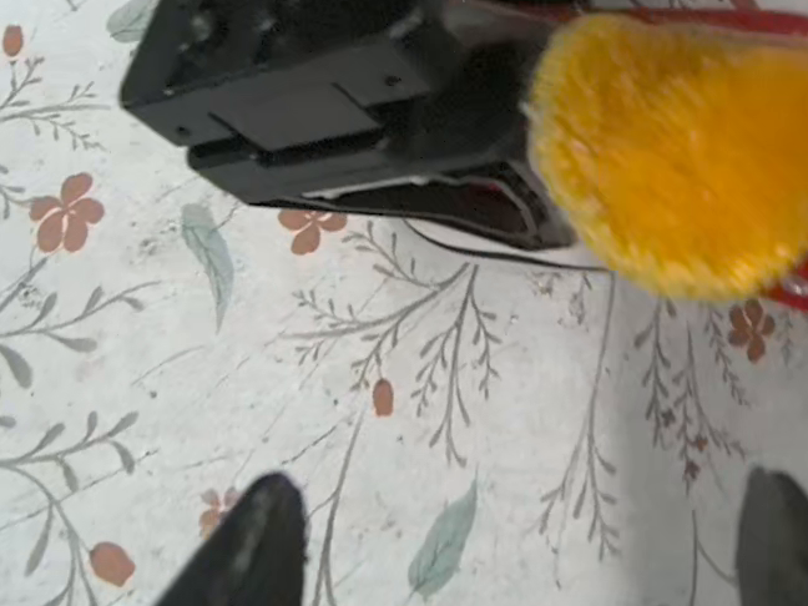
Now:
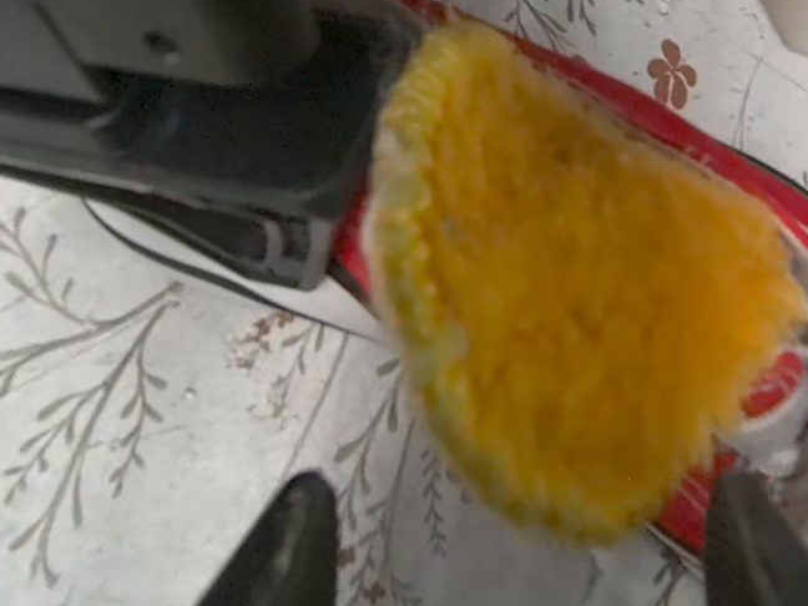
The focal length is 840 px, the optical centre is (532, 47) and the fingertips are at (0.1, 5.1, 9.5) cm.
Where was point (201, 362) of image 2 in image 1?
[515, 295]
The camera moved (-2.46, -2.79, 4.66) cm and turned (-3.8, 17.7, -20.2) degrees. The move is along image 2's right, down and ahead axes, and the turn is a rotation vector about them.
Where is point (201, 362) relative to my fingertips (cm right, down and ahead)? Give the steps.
Same point in image 1: (515, 295)
Lens distortion: small
Without the rotation = (515, 295) rotated by (3.8, -17.7, 20.2) degrees = (171, 182)
Parallax in y = 182 - 362 = -180 px
Pixels from centre = 182 - 47 = 135 px
Depth = (focal length * move down - pixels from centre * move ahead) / parallax = (840 * (-2.79) - 135 * 4.66) / (-180) = (-2343.6 - 629.1) / (-180) = -2972.7 / (-180) = 16.5 cm
Right of the camera ~ -6.5 cm
Down from the camera ~ 5.8 cm
Offset = (right, down, depth) - fingertips = (-6.5, 5.8, 16.5) - (0.1, 5.1, 9.5) = (-6.6, 0.7, 7.0) cm
Would the fingertips close on that exact spot? no
